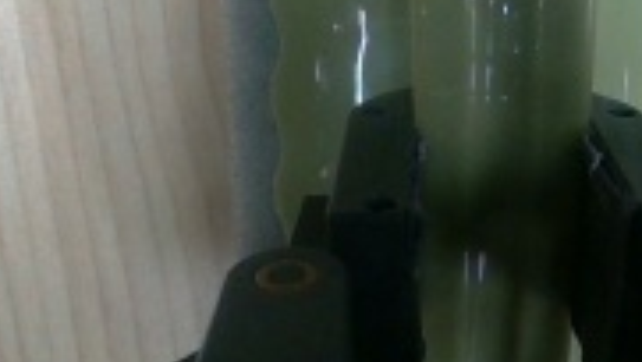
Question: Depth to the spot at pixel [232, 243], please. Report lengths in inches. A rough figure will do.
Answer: 7 inches.

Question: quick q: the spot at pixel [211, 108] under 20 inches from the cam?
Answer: Yes.

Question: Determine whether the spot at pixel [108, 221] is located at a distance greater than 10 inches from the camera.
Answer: No.

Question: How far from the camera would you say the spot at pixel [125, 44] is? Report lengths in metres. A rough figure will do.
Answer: 0.17 metres.

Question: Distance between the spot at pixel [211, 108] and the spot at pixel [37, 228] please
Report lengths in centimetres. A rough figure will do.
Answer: 4 centimetres.

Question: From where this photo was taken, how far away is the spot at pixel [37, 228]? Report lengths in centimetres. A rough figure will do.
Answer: 17 centimetres.

